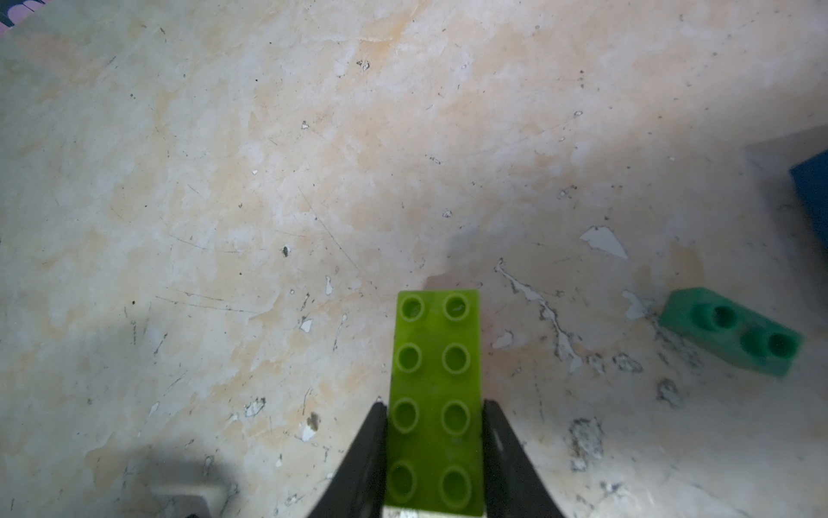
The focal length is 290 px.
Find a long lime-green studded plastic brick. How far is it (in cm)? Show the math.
Location: (435, 403)
Endpoints: (389, 402), (481, 402)
Apparent size = 481 - 389 = 92 px
Real size ≈ 2.8 cm
Distance from the camera = focal length · real size / apparent size = 290 · 2.8 / 92 = 8.8 cm
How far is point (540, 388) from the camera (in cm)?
12.9
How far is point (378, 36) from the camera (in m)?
0.189
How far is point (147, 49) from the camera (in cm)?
25.8
